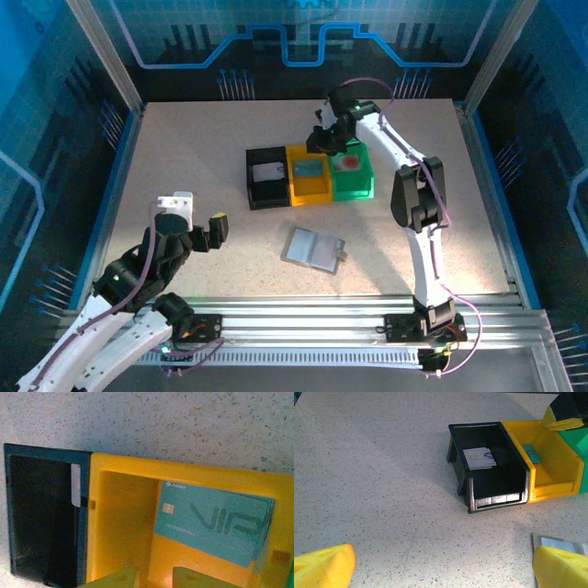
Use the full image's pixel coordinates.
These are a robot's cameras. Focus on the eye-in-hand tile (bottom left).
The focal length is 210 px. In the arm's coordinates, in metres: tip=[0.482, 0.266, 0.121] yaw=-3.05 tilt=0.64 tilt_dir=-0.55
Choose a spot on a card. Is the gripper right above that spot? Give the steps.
Card: at (209, 524)
Where the gripper would land: (210, 534)
Gap right in the image: about 0.000 m
Gap up in the image: about 0.007 m
Image right, in the arm's axes = (cos(yaw), sin(yaw)) = (cos(-3.05), sin(-3.05)) = (-0.996, -0.091)
Image up, in the arm's axes = (-sin(yaw), cos(yaw)) = (0.091, -0.996)
Move = gap right * image right + gap up * image up = 0.000 * (-0.996, -0.091) + 0.007 * (0.091, -0.996) = (0.001, -0.007) m
New position = tip + move = (0.482, 0.266) + (0.001, -0.007) = (0.483, 0.259) m
Length of the move = sqrt(0.001^2 + (-0.007)^2) = 0.007 m
Lined up (within 0.02 m)? 0.007 < 0.02, so yes
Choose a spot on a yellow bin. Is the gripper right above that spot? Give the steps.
Yellow bin: at (195, 470)
Where the gripper would land: (210, 534)
Gap right in the image: about 0.010 m, ignoring height (the point only appears left of the landing spot because of the viewpoint)
Gap up in the image: about 0.048 m
Image right, in the arm's axes = (cos(yaw), sin(yaw)) = (cos(-3.05), sin(-3.05)) = (-0.996, -0.091)
Image up, in the arm's axes = (-sin(yaw), cos(yaw)) = (0.091, -0.996)
Move = gap right * image right + gap up * image up = 0.010 * (-0.996, -0.091) + 0.048 * (0.091, -0.996) = (-0.006, -0.049) m
New position = tip + move = (0.482, 0.266) + (-0.006, -0.049) = (0.476, 0.217) m
Length of the move = sqrt((-0.006)^2 + (-0.049)^2) = 0.049 m
Lined up (within 0.02 m)? 0.049 >= 0.02, so no
